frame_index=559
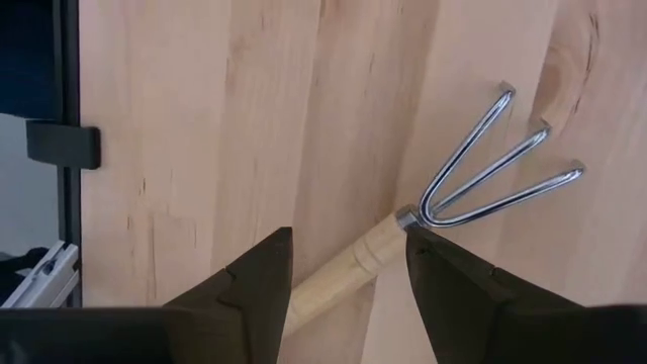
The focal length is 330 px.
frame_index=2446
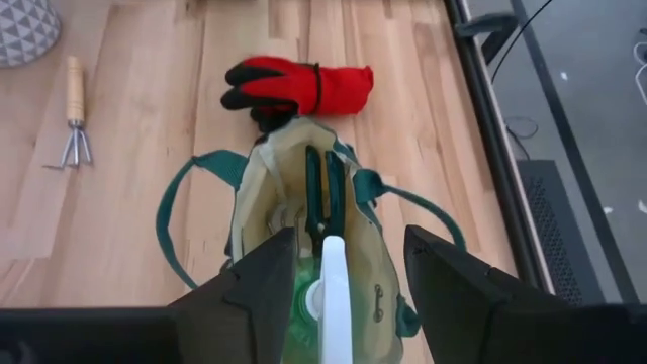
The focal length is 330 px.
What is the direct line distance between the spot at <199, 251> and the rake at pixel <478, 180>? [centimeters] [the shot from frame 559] 14.8 cm
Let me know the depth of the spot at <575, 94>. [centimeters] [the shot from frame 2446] 165.8 cm
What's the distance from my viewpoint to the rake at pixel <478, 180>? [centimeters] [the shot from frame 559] 13.6 cm
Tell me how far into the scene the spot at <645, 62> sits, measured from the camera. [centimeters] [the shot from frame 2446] 178.6 cm
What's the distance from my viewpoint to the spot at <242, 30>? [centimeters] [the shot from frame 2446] 48.8 cm
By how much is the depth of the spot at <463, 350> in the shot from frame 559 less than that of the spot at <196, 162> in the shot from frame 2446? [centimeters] 18.2 cm
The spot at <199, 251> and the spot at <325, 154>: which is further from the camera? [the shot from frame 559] The spot at <199, 251>
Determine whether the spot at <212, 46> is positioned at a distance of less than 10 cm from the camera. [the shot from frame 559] Nope
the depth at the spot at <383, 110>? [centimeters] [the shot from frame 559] 14.3 cm
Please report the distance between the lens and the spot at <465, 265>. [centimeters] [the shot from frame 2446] 7.6 cm
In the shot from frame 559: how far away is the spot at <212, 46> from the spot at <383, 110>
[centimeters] 9.2 cm
